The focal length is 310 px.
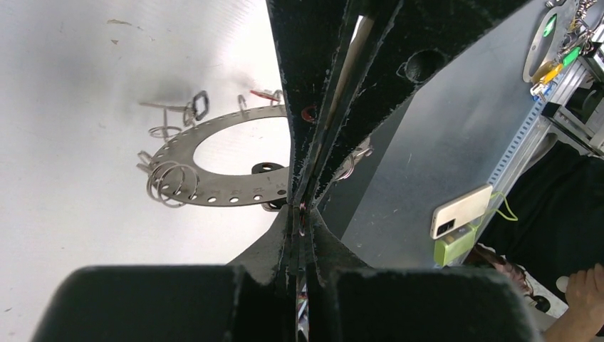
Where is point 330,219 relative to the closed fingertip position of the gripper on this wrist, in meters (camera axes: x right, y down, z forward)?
(0.040, 0.052, 0.338)

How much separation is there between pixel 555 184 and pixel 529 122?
0.946ft

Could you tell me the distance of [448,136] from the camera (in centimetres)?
53.1

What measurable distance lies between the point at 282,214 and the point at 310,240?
3.1 centimetres

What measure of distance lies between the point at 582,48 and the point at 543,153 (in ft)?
0.86

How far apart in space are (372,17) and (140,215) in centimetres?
35.3

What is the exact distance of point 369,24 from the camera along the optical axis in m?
0.06

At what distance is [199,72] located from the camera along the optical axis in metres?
0.31

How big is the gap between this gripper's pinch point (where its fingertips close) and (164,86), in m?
0.23

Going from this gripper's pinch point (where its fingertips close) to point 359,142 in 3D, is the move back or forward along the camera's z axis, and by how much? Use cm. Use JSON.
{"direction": "back", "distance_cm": 5.6}

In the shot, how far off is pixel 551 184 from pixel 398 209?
54.4 cm

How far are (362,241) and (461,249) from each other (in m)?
0.29

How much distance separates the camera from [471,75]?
1.604 feet

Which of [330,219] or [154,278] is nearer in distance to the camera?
[154,278]

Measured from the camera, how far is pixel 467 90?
49.9 centimetres

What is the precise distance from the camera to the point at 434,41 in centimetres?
6.1

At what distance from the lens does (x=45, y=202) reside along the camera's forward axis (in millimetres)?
295

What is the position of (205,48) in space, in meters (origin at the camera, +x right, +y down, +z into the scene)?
(-0.097, -0.122, 0.298)

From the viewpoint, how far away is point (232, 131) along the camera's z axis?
13.73 inches

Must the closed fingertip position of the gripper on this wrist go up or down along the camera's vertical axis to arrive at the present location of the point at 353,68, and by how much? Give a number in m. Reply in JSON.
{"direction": "up", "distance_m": 0.043}

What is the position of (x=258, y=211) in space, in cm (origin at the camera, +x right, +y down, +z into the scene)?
(-6.3, 5.0, 41.7)

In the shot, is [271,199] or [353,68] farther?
[271,199]

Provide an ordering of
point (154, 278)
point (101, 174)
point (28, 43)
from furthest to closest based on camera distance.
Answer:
point (101, 174) > point (28, 43) > point (154, 278)

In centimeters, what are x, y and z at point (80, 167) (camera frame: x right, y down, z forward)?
(-21.8, -0.6, 29.6)

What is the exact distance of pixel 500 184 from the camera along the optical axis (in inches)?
27.40

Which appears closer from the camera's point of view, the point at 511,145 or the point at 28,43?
the point at 28,43

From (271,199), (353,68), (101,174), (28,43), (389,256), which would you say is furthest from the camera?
(389,256)
